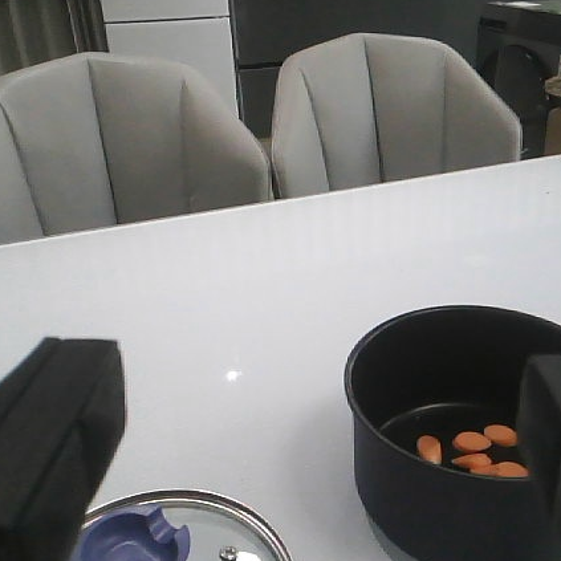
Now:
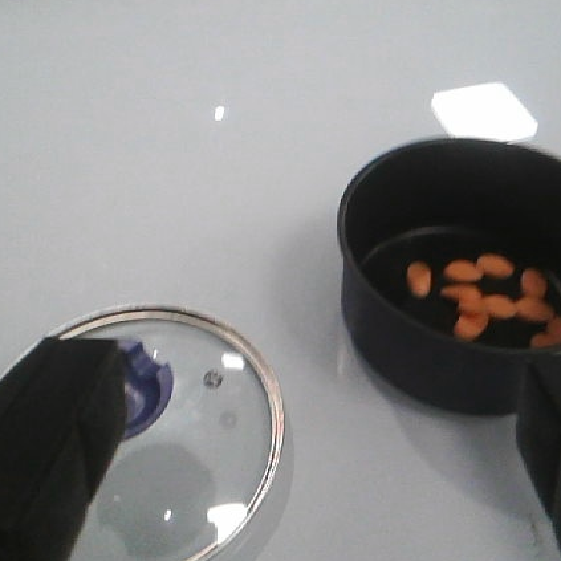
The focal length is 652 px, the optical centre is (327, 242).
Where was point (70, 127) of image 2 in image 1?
hidden
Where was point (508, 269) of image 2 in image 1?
[513, 438]
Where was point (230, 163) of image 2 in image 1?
[245, 360]
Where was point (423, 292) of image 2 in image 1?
[435, 462]
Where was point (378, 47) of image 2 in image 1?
[376, 262]
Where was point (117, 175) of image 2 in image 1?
[140, 376]
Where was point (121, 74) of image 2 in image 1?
[148, 295]
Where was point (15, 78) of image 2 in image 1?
[54, 304]
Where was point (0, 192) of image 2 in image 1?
hidden
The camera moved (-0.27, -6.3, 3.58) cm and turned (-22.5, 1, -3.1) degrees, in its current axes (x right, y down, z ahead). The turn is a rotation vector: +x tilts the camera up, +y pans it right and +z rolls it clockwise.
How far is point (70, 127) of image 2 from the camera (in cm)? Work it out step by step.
Match in image 1: hidden, so can't triangulate
Estimated depth ≈ 55.1 cm
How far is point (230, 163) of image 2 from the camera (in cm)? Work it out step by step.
Match in image 1: (245, 360)
Lens distortion: small
With the camera's turn undone = (245, 360) rotated by (22.5, -1, 3.1) degrees = (233, 96)
Shift in y = 96 − 163 = -67 px
Pixels from centre = 96 − 242 = -146 px
Depth = (focal length × move down − pixels from centre × move ahead) ÷ shift = (652 × (-6.3) − (-146) × 3.58) ÷ (-67) = (-4107.6 − (-522.68)) ÷ (-67) = -3584.92 ÷ (-67) = 53.5 cm
